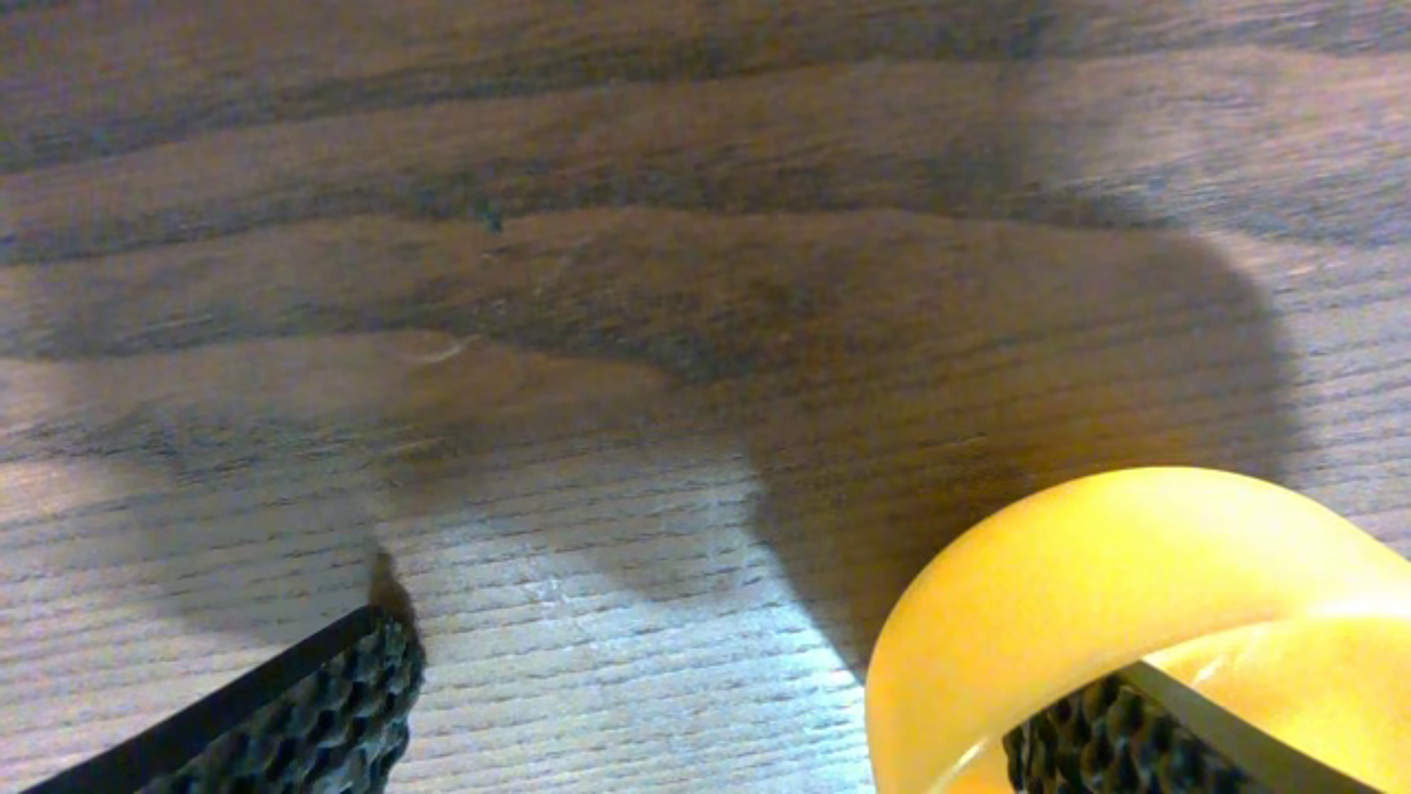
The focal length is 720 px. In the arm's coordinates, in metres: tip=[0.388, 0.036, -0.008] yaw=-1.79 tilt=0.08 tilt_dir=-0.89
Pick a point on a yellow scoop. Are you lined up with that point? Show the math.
Yellow scoop: at (1182, 570)
Going straight down, the gripper lands at: (704, 637)
Gap right in the picture: about 0.044 m
Gap up in the picture: about 0.026 m
Picture right, in the arm's axes = (cos(yaw), sin(yaw)) = (cos(-1.79), sin(-1.79)) = (-0.217, -0.976)
Picture up, in the arm's axes = (-sin(yaw), cos(yaw)) = (0.976, -0.217)
Move = gap right * picture right + gap up * picture up = 0.044 * (-0.217, -0.976) + 0.026 * (0.976, -0.217) = (0.016, -0.049) m
New position = tip + move = (0.388, 0.036) + (0.016, -0.049) = (0.404, -0.013) m
Length of the move = sqrt(0.016^2 + (-0.049)^2) = 0.052 m
Lined up (within 0.02 m)? 0.052 >= 0.02, so no
